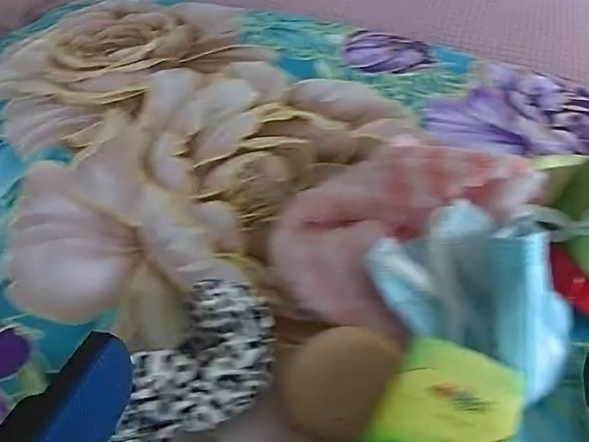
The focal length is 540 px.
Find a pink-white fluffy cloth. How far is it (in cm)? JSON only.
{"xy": [388, 195], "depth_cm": 23.7}
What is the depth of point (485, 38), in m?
0.462
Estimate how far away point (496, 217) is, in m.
0.214
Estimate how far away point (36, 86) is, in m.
0.358
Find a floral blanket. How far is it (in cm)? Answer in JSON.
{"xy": [123, 152], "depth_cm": 31.2}
